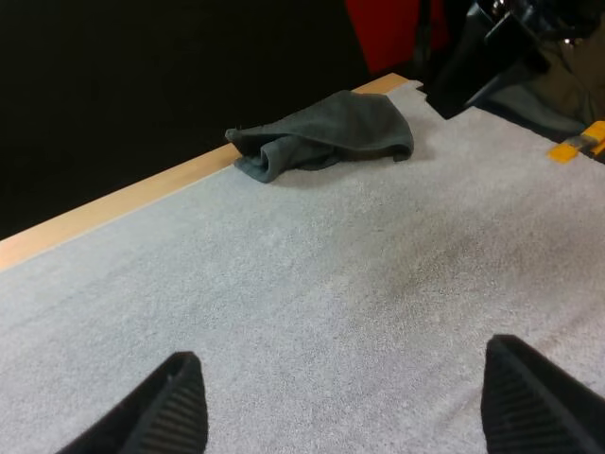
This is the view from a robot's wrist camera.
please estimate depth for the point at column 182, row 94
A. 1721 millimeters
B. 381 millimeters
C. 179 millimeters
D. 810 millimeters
D

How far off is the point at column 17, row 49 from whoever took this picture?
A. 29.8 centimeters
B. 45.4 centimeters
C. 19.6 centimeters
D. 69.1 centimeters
D

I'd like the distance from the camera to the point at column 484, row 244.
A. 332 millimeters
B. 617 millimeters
B

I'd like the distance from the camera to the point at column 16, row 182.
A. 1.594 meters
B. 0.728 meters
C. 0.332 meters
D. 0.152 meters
B

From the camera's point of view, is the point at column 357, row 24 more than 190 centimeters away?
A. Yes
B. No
B

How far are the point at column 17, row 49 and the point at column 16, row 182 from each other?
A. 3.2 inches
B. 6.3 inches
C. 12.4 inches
B

